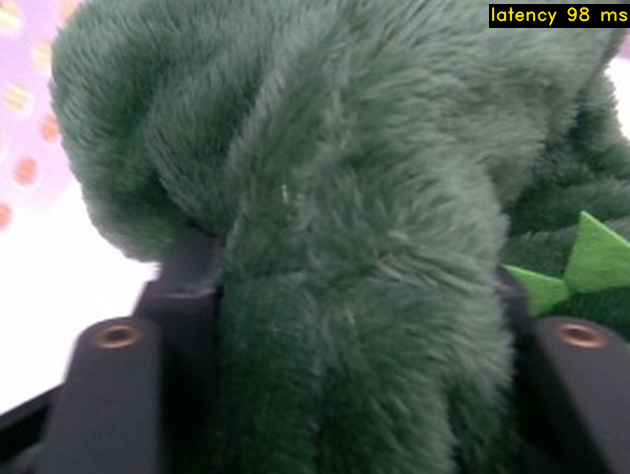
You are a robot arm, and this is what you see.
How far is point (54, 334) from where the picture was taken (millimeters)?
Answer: ~150 mm
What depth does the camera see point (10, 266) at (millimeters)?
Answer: ~158 mm
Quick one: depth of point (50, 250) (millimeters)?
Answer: ~158 mm
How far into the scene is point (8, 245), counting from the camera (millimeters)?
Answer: ~160 mm
